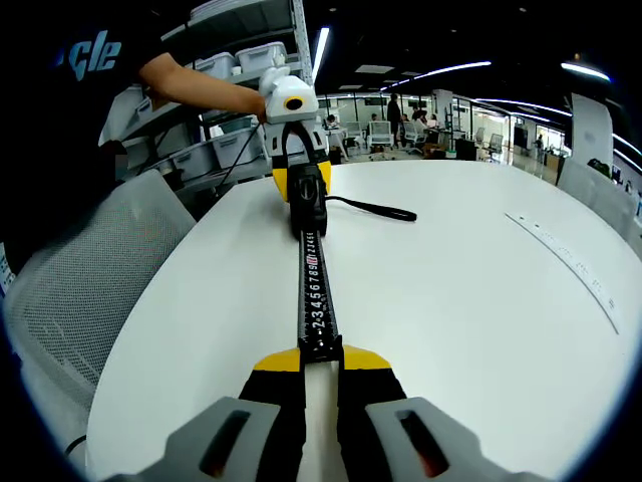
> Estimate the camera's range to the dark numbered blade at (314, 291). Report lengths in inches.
6.3in
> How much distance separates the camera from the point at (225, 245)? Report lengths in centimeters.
28.2cm
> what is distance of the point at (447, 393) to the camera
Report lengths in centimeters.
9.1cm
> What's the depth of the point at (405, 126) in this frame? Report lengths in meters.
4.062m
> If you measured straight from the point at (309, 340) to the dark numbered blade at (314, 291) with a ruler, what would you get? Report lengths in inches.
1.8in
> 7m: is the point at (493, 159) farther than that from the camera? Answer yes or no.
no
